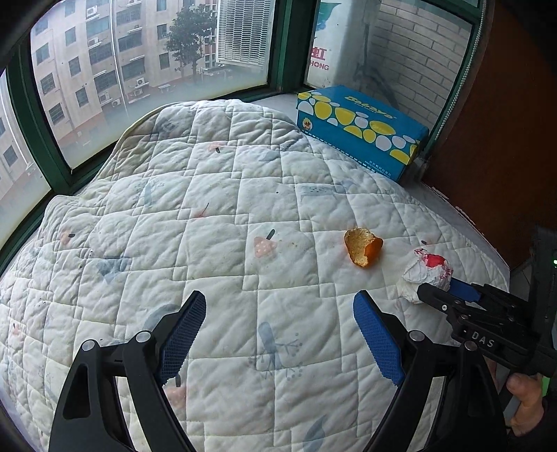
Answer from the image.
> The point at [315, 212] — depth (cm)?
about 26.1 cm
> Does the point at [398, 360] lie farther from the camera than the point at [208, 170]?
no
> Which one is closer up, the point at [179, 233] or the point at [242, 111]?
the point at [179, 233]
> What's the z-distance of the point at [215, 148] from the camera (cm)?
about 32.1 cm
> Please report the distance between the lens and the point at [196, 134]. I need it in cm.
about 32.9 cm
> In three-dimensional space, how far apart are the point at [242, 111] and the point at [315, 212] (cm)?
about 25.3 cm
